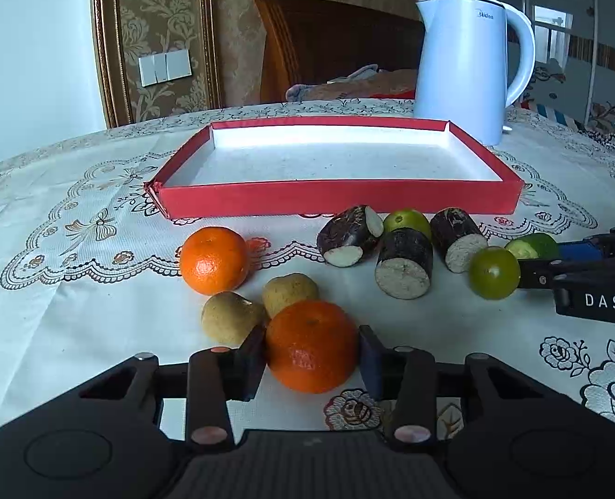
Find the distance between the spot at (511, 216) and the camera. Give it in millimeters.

284 mm

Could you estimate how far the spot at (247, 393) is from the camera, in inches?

4.0 in

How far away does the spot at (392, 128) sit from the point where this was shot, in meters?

0.422 m

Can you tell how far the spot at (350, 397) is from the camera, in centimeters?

14.7 cm

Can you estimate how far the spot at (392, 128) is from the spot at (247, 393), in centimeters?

40.0 cm

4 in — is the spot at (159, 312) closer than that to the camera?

nope

